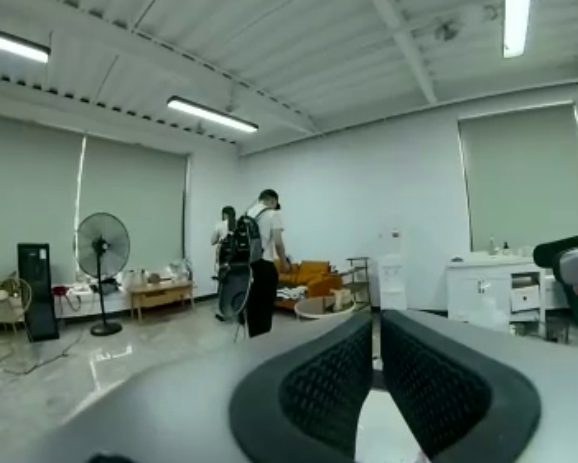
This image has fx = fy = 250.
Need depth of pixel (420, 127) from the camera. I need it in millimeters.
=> 2725 mm
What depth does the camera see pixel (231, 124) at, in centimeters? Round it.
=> 295 cm
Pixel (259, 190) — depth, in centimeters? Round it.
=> 461 cm
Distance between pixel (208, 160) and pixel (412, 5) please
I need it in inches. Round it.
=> 157 in
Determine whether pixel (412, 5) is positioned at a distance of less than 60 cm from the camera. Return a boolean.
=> false
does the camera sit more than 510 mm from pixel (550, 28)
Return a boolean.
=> true
